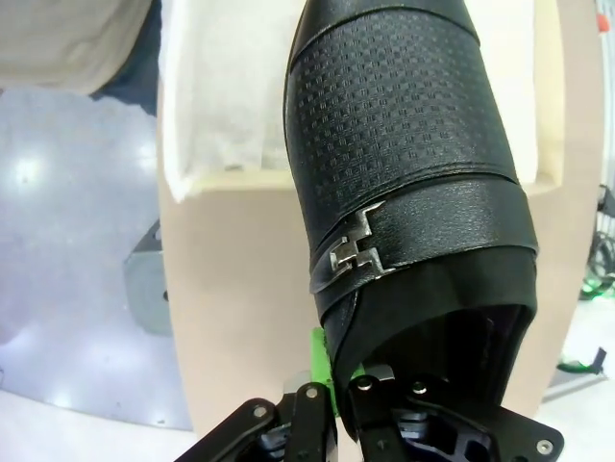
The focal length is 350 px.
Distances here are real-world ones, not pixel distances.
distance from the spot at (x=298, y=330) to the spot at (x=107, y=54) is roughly 44.7 cm
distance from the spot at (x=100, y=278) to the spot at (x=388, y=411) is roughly 153.3 cm
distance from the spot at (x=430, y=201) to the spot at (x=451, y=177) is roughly 1.0 cm
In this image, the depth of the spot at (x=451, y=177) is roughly 9.9 cm.
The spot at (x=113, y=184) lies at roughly 120.9 cm from the camera.
